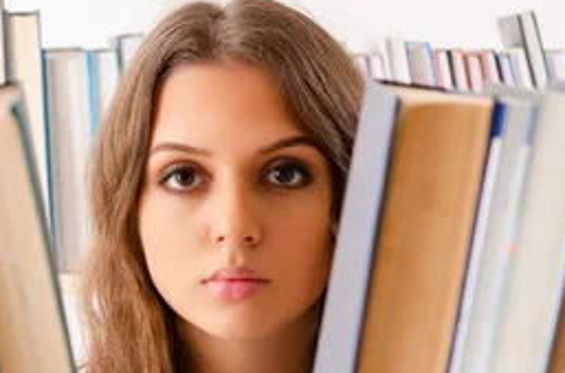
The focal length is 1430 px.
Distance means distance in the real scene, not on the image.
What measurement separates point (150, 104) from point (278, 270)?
26 centimetres

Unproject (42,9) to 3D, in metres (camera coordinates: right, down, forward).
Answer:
(-0.57, -0.42, 3.35)

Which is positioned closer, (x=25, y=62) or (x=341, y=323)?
(x=341, y=323)

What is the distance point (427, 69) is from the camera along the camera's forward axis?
228 cm

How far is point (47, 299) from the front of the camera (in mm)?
576

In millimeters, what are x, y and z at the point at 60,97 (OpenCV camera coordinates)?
(-328, -132, 2096)

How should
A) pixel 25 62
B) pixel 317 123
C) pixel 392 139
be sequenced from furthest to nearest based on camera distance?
pixel 25 62 → pixel 317 123 → pixel 392 139

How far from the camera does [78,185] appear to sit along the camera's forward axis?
6.81 feet

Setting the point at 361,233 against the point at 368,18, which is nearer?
the point at 361,233

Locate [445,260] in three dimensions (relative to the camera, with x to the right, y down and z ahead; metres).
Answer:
(0.07, 0.03, 0.59)

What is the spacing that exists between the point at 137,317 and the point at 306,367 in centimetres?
19

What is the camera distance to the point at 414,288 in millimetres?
598

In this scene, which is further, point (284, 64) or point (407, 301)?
point (284, 64)

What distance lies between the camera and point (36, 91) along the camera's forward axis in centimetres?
207

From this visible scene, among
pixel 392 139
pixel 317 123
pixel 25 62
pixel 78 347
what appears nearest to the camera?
pixel 392 139

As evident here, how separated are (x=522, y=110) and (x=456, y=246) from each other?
0.20ft

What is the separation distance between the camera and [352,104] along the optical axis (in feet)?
4.65

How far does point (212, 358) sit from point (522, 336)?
3.04ft

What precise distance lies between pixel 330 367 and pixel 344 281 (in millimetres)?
38

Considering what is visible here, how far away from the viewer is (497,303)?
1.95ft

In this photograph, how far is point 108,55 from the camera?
2.09m

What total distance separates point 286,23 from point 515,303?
36.3 inches

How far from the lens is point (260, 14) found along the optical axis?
1480mm
